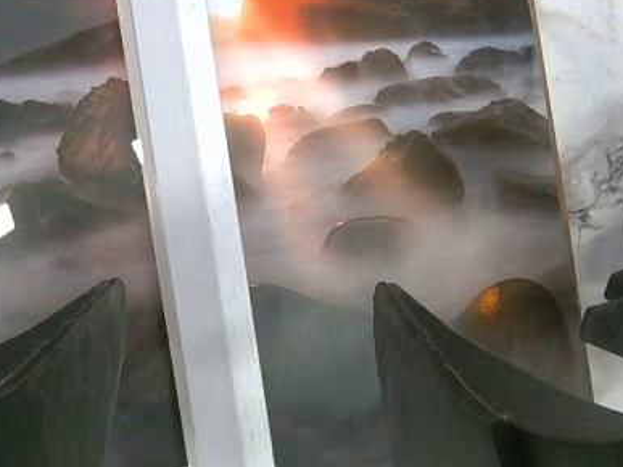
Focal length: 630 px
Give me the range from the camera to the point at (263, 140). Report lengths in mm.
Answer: About 246 millimetres.
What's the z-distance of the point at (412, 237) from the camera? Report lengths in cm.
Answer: The point at (412, 237) sits about 27.1 centimetres away.
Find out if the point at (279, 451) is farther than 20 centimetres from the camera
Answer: yes
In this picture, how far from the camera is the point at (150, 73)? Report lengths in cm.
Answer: 23.0 centimetres.
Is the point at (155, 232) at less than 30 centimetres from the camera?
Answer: yes
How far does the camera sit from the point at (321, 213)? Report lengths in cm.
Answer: About 25.5 centimetres from the camera.
